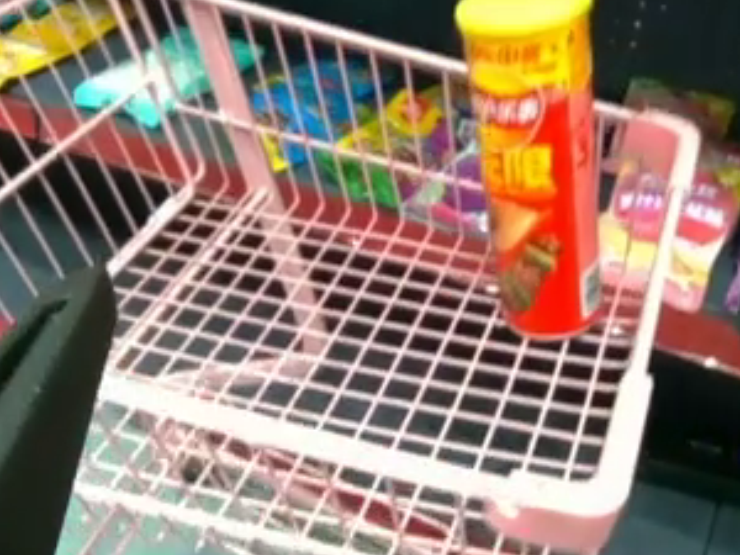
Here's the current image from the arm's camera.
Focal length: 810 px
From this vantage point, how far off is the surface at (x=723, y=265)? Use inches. 27.7
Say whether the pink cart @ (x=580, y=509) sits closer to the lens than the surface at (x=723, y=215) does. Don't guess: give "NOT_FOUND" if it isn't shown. Yes.
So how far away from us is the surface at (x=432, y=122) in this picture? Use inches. 34.5
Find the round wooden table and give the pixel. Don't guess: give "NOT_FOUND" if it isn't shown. NOT_FOUND
